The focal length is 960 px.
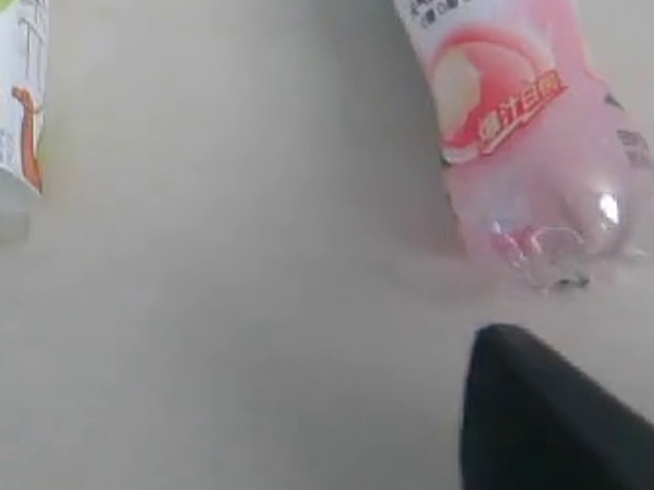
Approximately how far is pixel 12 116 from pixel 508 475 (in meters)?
0.301

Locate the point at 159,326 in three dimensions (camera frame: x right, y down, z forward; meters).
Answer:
(-0.067, 0.033, 0.389)

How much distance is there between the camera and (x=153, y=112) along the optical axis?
0.415m

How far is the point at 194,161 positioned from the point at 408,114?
0.091 m

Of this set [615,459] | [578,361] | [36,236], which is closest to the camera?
[615,459]

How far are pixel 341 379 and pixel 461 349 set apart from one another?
0.149 feet

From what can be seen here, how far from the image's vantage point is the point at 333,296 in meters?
0.385

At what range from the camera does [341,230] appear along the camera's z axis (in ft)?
1.285

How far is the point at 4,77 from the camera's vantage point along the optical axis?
1.204 feet

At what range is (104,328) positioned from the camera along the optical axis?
15.40 inches

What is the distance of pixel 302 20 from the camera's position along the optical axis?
1.374ft

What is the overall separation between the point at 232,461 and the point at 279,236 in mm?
88

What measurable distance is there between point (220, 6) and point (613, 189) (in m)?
0.194

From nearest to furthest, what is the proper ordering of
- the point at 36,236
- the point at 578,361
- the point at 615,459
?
the point at 615,459, the point at 578,361, the point at 36,236

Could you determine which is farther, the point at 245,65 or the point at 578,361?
the point at 245,65

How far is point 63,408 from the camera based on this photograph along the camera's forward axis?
384 millimetres

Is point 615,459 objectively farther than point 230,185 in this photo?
No

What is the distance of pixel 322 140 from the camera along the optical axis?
403mm

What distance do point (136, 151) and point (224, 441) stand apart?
0.126 meters

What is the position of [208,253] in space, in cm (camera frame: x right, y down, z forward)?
(-4.8, 0.4, 39.5)

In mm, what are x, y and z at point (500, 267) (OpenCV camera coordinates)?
(60, 7, 354)

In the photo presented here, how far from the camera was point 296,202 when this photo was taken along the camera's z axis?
1.302 feet

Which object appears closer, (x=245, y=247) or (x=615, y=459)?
(x=615, y=459)
